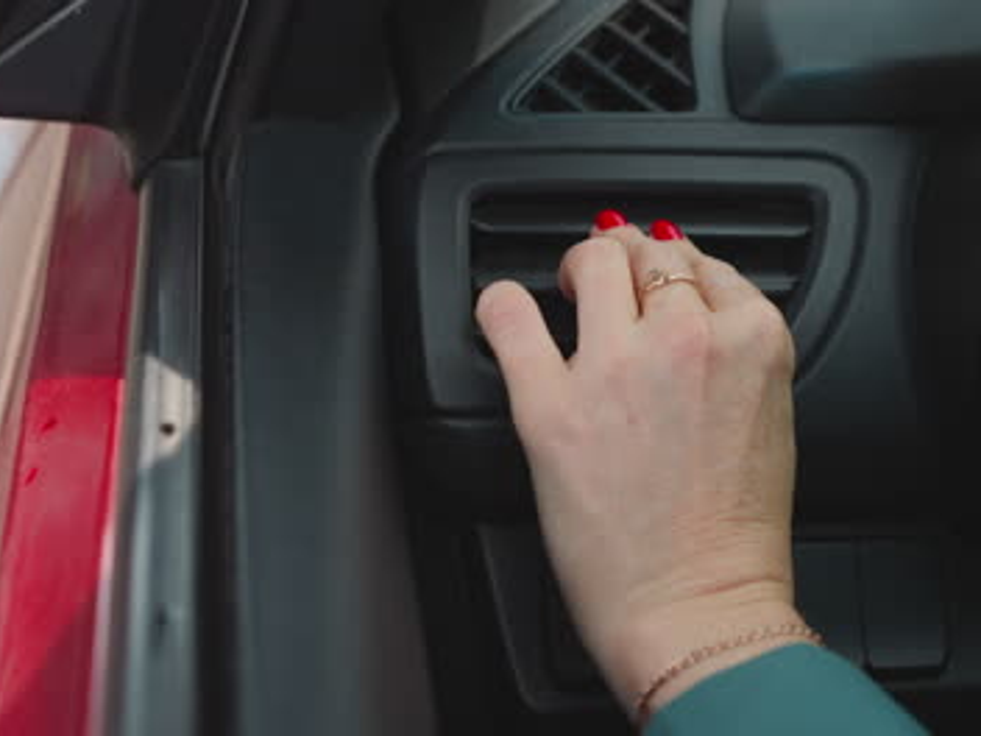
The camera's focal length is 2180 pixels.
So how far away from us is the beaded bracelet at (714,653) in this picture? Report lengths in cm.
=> 61.7
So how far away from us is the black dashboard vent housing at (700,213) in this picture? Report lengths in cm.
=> 75.4
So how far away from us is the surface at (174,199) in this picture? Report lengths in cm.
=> 70.1
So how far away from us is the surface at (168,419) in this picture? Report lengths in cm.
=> 64.9
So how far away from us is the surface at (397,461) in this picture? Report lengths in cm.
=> 71.9
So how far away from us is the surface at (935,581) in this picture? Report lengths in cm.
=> 78.9
